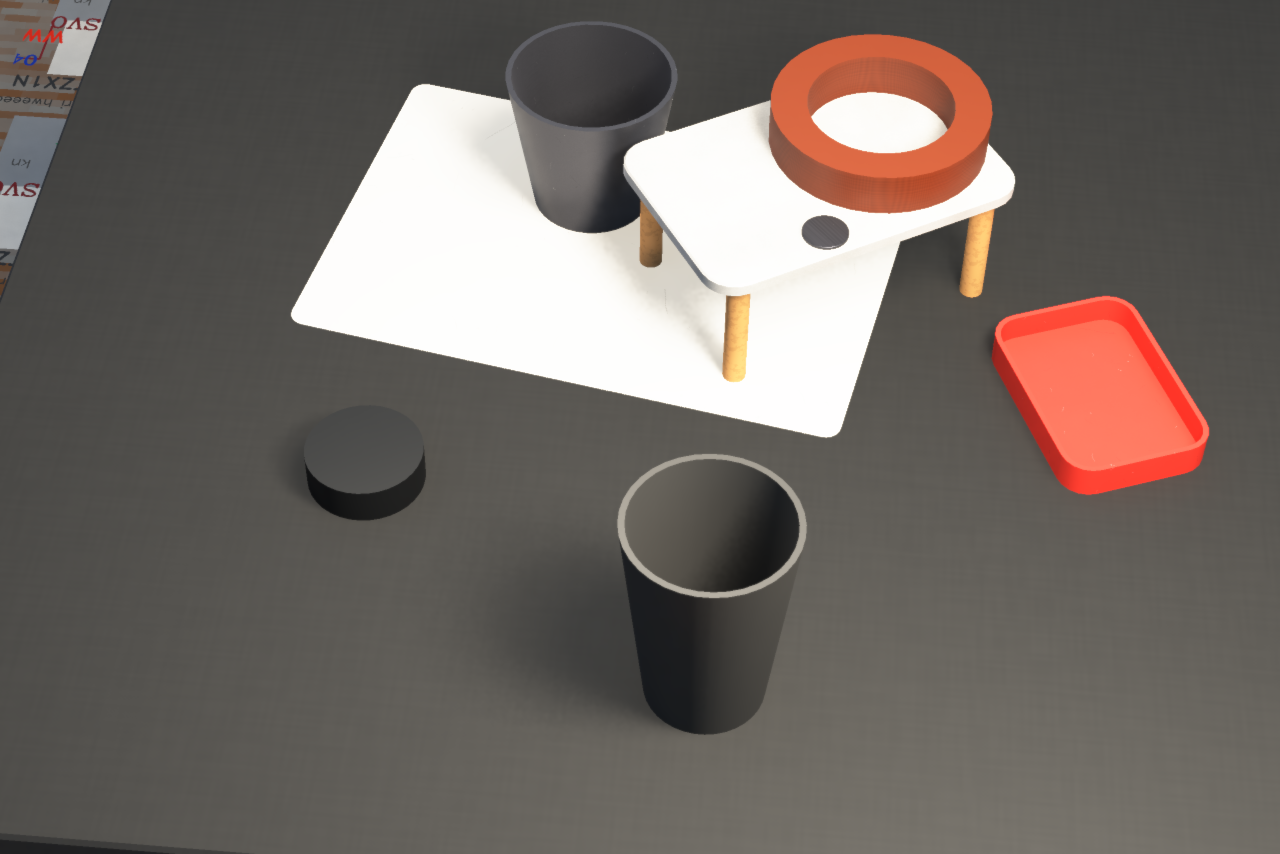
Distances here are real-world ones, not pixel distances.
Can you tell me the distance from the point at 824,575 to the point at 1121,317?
0.235 m

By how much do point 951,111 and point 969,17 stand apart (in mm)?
216

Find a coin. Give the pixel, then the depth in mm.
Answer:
(825, 232), 1260 mm

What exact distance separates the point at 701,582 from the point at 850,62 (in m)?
0.318

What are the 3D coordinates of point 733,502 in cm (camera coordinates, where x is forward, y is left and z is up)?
(112.2, -4.1, -3.4)

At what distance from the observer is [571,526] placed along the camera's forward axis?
1.230 metres

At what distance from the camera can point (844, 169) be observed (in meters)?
1.259

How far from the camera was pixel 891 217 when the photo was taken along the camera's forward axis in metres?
1.271

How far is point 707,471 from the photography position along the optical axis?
1112mm

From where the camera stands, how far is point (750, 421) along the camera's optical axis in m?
1.278

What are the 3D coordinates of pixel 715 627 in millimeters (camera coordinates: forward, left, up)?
(1073, -32, -85)

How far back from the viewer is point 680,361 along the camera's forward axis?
4.284ft

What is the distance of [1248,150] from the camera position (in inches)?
56.04

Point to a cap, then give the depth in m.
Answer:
(365,462), 1.229 m

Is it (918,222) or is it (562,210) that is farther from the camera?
(562,210)

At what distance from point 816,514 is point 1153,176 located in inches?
12.59

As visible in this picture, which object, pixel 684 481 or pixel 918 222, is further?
pixel 918 222

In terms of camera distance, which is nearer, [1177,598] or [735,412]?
[1177,598]

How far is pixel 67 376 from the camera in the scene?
1.294m
